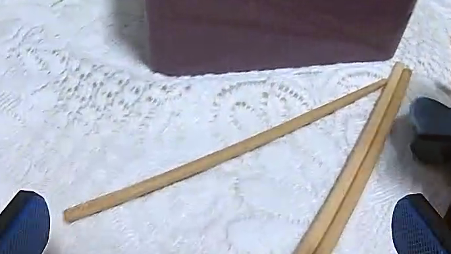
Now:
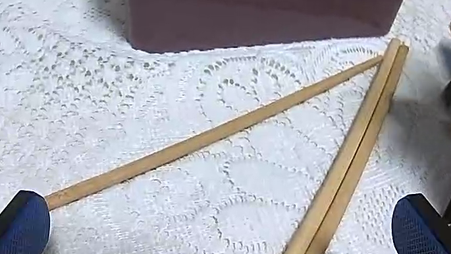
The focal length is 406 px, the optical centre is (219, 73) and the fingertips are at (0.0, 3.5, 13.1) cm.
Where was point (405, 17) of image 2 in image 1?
[411, 41]
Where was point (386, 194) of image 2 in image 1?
[385, 211]
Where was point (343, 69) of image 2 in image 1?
[349, 92]
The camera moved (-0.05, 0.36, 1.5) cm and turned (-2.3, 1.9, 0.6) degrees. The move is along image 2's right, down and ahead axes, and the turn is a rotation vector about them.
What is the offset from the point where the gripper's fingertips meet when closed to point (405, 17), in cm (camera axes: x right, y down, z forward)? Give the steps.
Match in image 1: (411, 41)
Lens distortion: too large to triangulate
Depth by eye ≈ 28.4 cm
Right of the camera ≈ 14.2 cm
Down from the camera ≈ -4.2 cm
Offset = (right, down, depth) - fingertips = (14.2, -4.2, 28.4) - (0.0, 3.5, 13.1) = (14.2, -7.7, 15.3) cm
Is that point where the fingertips would close? no
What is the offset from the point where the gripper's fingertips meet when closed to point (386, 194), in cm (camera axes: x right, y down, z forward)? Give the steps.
Match in image 1: (385, 211)
Lens distortion: too large to triangulate
Depth by eye ≈ 17.0 cm
Right of the camera ≈ 7.7 cm
Down from the camera ≈ 5.6 cm
Offset = (right, down, depth) - fingertips = (7.7, 5.6, 17.0) - (0.0, 3.5, 13.1) = (7.7, 2.1, 3.9) cm
Is that point where the fingertips would close? no
